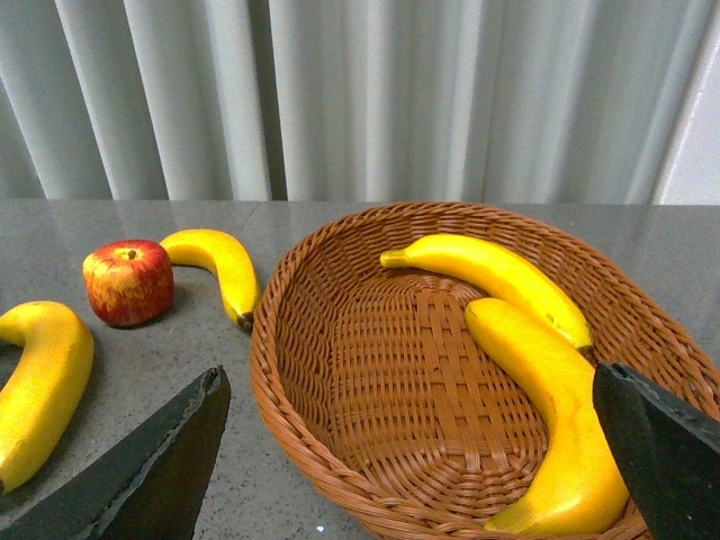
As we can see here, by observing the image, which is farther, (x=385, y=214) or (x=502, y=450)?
(x=385, y=214)

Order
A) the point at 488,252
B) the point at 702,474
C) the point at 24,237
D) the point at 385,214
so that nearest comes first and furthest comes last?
the point at 702,474 < the point at 488,252 < the point at 385,214 < the point at 24,237

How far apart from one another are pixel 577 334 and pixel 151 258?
33.6 cm

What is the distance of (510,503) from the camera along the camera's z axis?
231 mm

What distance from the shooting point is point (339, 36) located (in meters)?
0.57

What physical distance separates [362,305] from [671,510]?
312mm

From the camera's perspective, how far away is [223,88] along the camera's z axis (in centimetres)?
59.0

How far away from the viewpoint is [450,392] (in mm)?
299

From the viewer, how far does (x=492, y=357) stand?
31.7 centimetres

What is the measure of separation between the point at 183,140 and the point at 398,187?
1.020ft

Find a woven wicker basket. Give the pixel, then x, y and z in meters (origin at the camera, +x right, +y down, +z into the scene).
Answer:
(276, 370), at (-0.044, 0.050, 0.234)

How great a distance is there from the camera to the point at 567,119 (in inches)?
23.26

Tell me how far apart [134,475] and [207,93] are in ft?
2.12

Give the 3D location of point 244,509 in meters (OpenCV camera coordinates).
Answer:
(-0.062, 0.126, 0.239)

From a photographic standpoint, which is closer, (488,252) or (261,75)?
(488,252)

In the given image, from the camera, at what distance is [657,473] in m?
0.08

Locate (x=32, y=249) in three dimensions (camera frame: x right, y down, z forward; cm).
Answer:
(-37.8, -3.0, 51.0)

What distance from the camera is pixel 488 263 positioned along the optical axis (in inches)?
14.95
